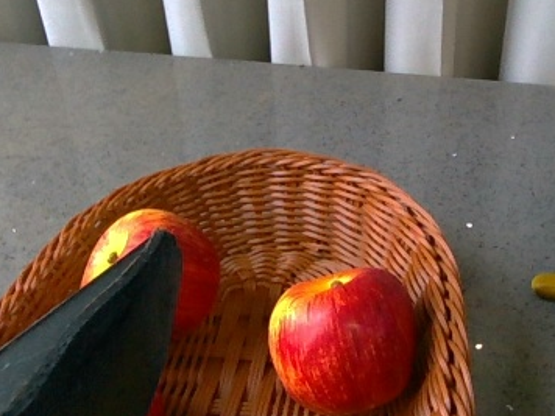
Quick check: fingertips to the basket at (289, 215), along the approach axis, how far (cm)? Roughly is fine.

27 centimetres forward.

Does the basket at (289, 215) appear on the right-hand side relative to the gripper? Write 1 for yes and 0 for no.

0

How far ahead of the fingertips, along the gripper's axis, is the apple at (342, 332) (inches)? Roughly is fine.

5 inches forward.

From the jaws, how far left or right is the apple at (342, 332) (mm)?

Estimate: 21 millimetres left.

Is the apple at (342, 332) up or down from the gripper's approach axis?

The gripper should go down.

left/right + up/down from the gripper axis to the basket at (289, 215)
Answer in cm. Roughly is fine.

It's 6 centimetres left and 20 centimetres down.

